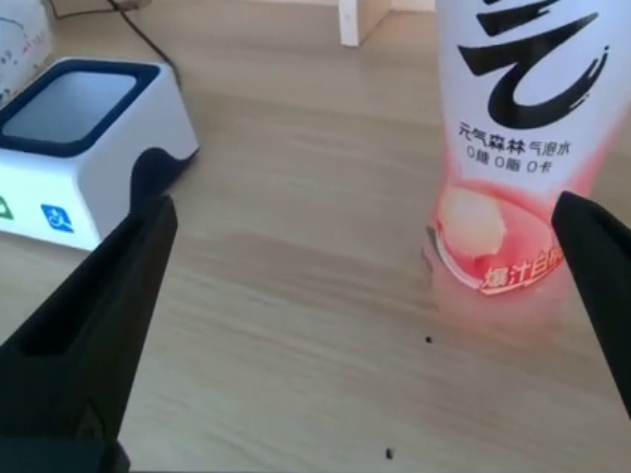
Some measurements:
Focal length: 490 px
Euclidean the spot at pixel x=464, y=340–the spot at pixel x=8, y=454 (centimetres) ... 19.0
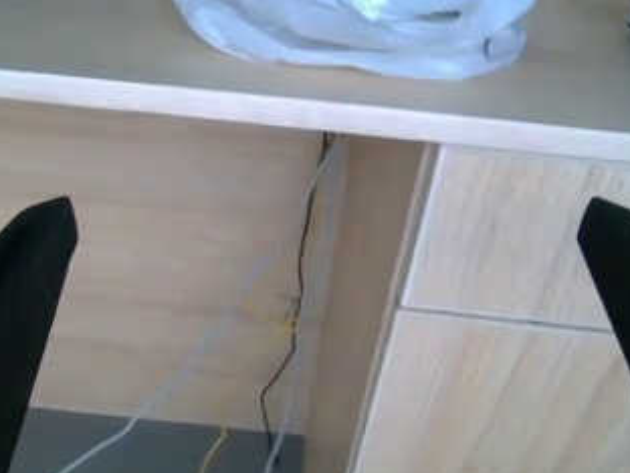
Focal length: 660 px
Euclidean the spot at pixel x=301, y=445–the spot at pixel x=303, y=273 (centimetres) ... 39.7
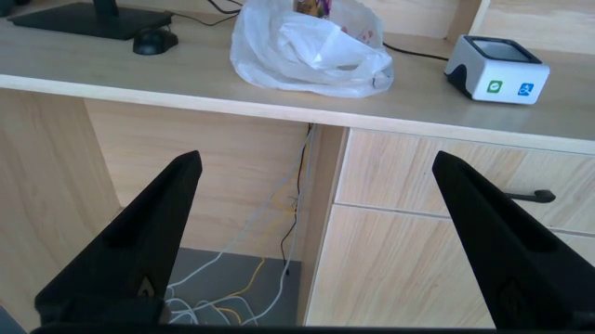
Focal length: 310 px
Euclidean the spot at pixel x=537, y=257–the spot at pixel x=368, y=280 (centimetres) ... 53.0
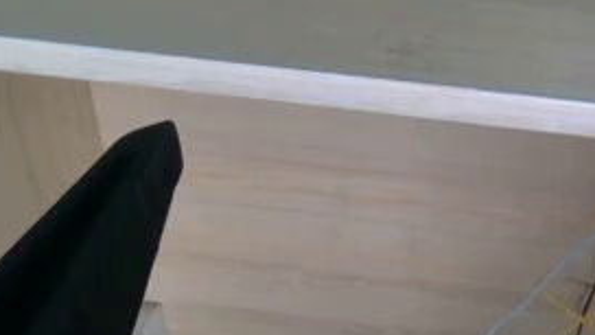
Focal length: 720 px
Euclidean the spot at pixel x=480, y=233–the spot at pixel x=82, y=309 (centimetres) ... 89.4
